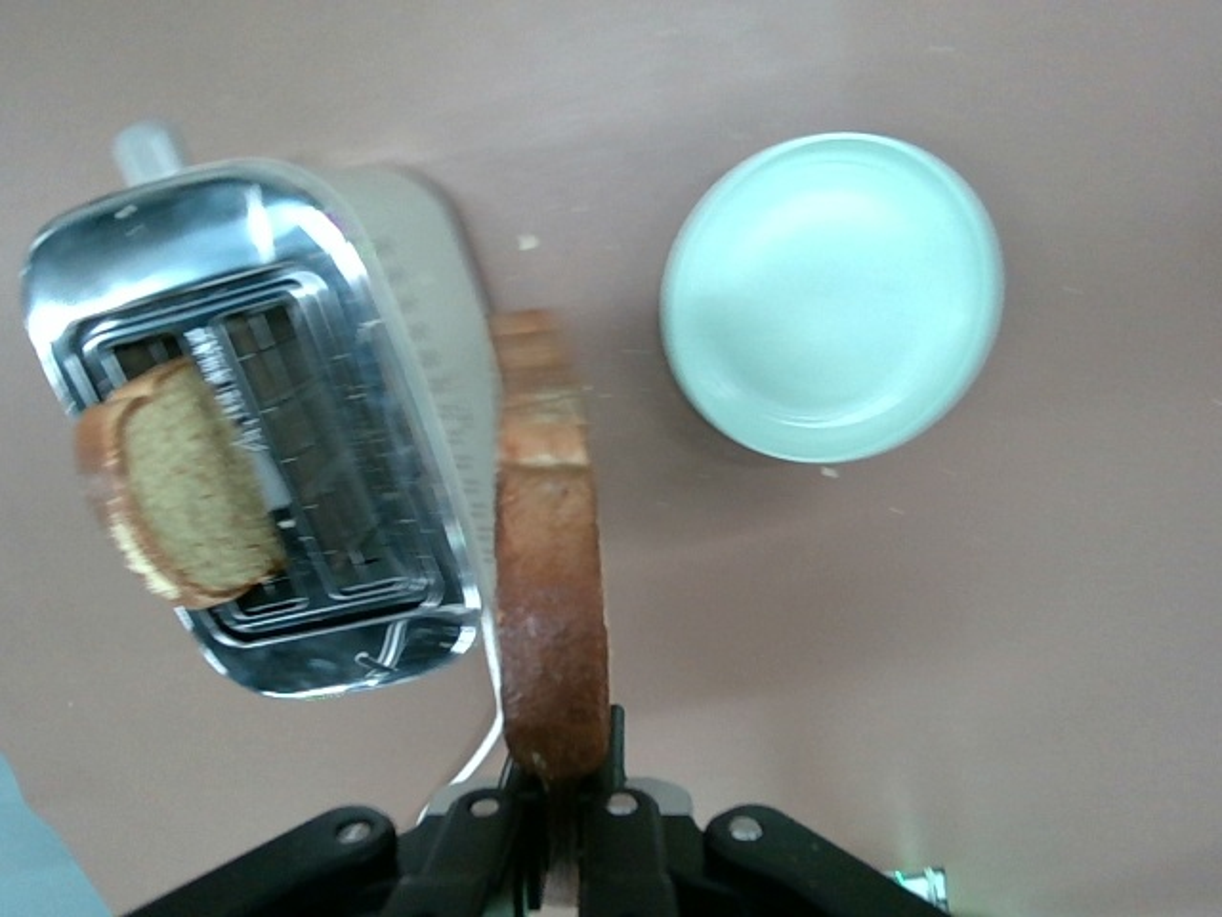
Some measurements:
Would the toaster have to move rightward in the picture to reach its centre?
Yes
If every pixel's x were replaced by width minus x, which side would the toaster land on, right or left?
Right
If the camera panned left, would the mint-green plate at pixel <833, 285>'s distance from the centre of the view grow?
Yes
Would a person facing the camera need to reach to their left to get the mint-green plate at pixel <833, 285>?
Yes
